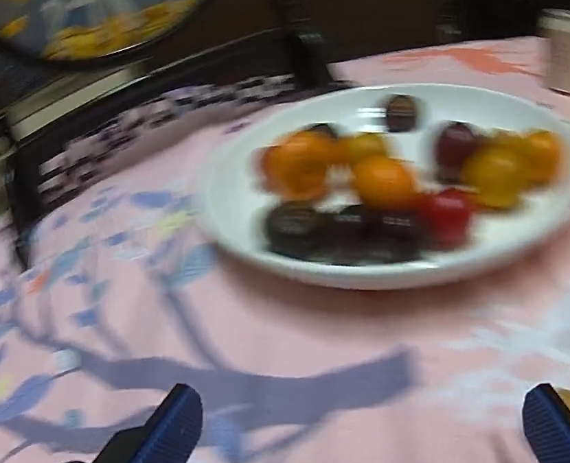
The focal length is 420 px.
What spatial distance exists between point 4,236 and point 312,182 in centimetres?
38.4

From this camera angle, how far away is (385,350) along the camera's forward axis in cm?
17.8

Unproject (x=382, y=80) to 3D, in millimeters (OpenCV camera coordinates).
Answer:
(113, -186, 483)

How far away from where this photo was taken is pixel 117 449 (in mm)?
82

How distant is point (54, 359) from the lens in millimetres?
234

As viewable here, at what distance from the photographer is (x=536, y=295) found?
0.176 meters

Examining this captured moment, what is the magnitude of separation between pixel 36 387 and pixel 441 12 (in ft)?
3.954

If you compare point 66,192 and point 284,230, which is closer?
point 284,230

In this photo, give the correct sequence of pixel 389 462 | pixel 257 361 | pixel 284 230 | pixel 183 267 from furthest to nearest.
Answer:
pixel 183 267
pixel 284 230
pixel 257 361
pixel 389 462

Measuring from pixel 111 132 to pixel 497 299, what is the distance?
399 mm

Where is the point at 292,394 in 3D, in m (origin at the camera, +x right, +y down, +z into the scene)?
(0.002, 0.070, 0.173)

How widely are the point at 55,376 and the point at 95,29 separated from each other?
1.051 feet

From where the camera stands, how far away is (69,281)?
300 millimetres

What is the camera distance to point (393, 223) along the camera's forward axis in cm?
19.4

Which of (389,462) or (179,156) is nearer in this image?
(389,462)

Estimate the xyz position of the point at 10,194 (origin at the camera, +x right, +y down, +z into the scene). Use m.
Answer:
(-0.276, -0.042, 0.356)

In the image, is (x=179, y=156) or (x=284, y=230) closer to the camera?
(x=284, y=230)

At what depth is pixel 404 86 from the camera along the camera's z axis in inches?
14.03

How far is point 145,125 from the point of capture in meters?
0.434

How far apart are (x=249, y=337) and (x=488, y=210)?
153 mm

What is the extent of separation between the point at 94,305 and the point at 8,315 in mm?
110

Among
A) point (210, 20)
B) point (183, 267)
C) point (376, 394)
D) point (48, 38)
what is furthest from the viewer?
point (210, 20)

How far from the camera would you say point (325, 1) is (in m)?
1.019
